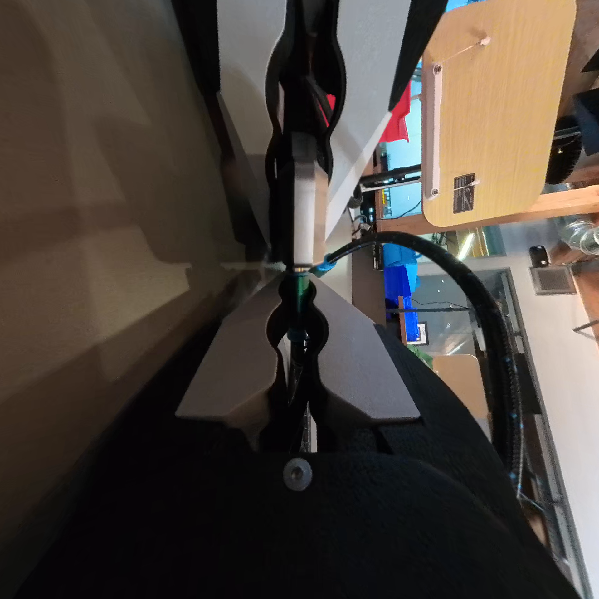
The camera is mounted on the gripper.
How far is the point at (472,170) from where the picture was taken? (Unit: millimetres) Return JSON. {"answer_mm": 492}
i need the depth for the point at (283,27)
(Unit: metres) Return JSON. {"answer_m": 0.089}
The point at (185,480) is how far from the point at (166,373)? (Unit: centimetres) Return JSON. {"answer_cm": 3.6}
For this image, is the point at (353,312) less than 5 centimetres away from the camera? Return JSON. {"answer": false}
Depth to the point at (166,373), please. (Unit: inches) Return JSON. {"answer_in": 3.0}
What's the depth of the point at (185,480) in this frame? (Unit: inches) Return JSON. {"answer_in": 1.9}
